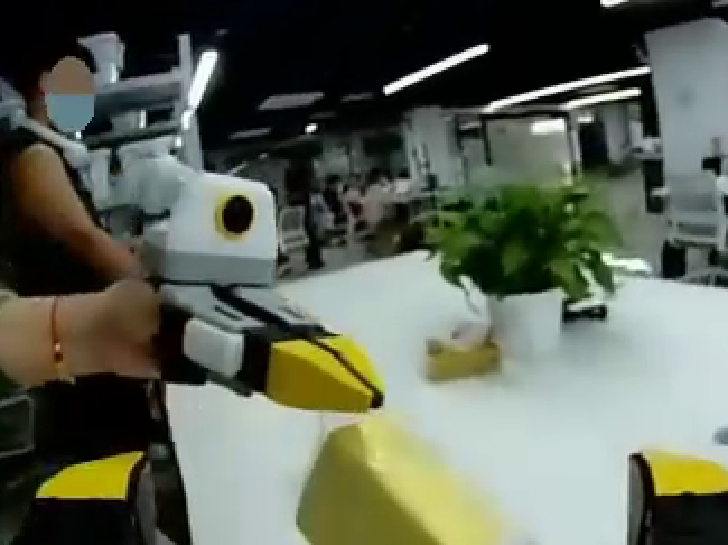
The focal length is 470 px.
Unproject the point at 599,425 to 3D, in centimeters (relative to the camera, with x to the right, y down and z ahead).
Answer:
(32.2, 21.5, 57.5)

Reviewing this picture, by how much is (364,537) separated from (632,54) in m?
6.308

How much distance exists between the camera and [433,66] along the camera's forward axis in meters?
5.404

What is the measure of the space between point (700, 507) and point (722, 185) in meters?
3.553

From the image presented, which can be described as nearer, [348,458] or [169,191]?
[348,458]

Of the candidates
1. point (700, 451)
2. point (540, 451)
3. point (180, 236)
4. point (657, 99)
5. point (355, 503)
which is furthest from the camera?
point (657, 99)

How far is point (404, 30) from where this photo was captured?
461.6 centimetres

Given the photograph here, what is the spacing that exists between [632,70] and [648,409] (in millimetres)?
5767

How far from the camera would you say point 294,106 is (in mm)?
6032

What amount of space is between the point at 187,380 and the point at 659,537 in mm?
288

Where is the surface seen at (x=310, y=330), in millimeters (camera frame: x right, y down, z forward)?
(-28, 31, 247)

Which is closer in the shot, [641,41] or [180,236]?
[180,236]

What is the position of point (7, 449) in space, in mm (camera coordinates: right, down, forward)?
(-1513, 759, 1481)

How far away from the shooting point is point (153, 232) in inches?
10.51

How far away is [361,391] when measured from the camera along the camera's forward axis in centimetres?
19.5

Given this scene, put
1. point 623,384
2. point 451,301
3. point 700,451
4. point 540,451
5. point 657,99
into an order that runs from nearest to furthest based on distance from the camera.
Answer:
1. point 700,451
2. point 540,451
3. point 623,384
4. point 451,301
5. point 657,99

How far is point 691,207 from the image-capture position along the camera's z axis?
9.255 ft

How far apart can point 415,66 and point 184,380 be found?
233.80 inches

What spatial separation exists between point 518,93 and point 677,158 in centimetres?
219.5

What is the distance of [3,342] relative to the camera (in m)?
0.267

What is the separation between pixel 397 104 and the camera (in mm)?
5962

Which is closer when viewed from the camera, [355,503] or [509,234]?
[355,503]

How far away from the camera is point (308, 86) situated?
5.800 m
